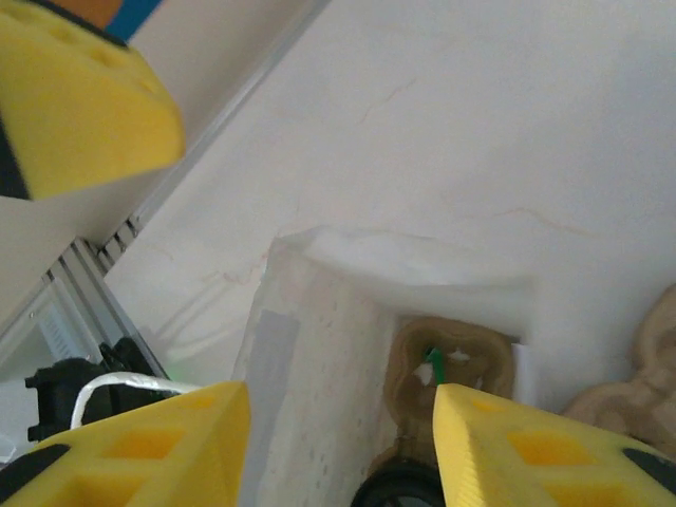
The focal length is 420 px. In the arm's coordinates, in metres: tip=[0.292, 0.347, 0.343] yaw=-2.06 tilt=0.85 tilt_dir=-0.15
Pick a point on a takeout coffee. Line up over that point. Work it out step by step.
Takeout coffee: at (398, 491)
Where the gripper would land: (463, 396)
Offset right in the image ≈ -0.036 m
Offset up in the image ≈ -0.060 m
Image right, in the arm's axes = (cos(yaw), sin(yaw)) = (cos(-2.06), sin(-2.06)) = (-0.470, -0.883)
Image up, in the arm's axes = (-sin(yaw), cos(yaw)) = (0.883, -0.470)
Move = offset right · image right + offset up · image up = -0.036 · (-0.470, -0.883) + (-0.060) · (0.883, -0.470) = (-0.036, 0.060) m
New position = tip + move = (0.292, 0.347) + (-0.036, 0.060) = (0.256, 0.407) m
Length of the move = √((-0.036)² + 0.060²) = 0.070 m
Lined up already (within 0.02 m)? 0.070 ≥ 0.02, so no
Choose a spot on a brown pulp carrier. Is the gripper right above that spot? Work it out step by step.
Brown pulp carrier: at (454, 360)
Where the gripper would land: (463, 396)
Offset right in the image ≈ -0.005 m
Offset up in the image ≈ 0.033 m
Image right, in the arm's axes = (cos(yaw), sin(yaw)) = (cos(-2.06), sin(-2.06)) = (-0.470, -0.883)
Image up, in the arm's axes = (-sin(yaw), cos(yaw)) = (0.883, -0.470)
Move = offset right · image right + offset up · image up = -0.005 · (-0.470, -0.883) + 0.033 · (0.883, -0.470) = (0.031, -0.011) m
New position = tip + move = (0.292, 0.347) + (0.031, -0.011) = (0.323, 0.336) m
Length of the move = √(0.031² + (-0.011)²) = 0.033 m
Lined up (within 0.02 m)? 0.033 ≥ 0.02, so no
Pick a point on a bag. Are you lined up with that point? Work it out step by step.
Bag: at (318, 360)
Where the gripper would land: (463, 396)
Offset right in the image ≈ -0.069 m
Offset up in the image ≈ 0.020 m
Image right, in the arm's axes = (cos(yaw), sin(yaw)) = (cos(-2.06), sin(-2.06)) = (-0.470, -0.883)
Image up, in the arm's axes = (-sin(yaw), cos(yaw)) = (0.883, -0.470)
Move = offset right · image right + offset up · image up = -0.069 · (-0.470, -0.883) + 0.020 · (0.883, -0.470) = (0.050, 0.052) m
New position = tip + move = (0.292, 0.347) + (0.050, 0.052) = (0.342, 0.399) m
Length of the move = √(0.050² + 0.052²) = 0.072 m
Lined up (within 0.02 m)? 0.072 ≥ 0.02, so no
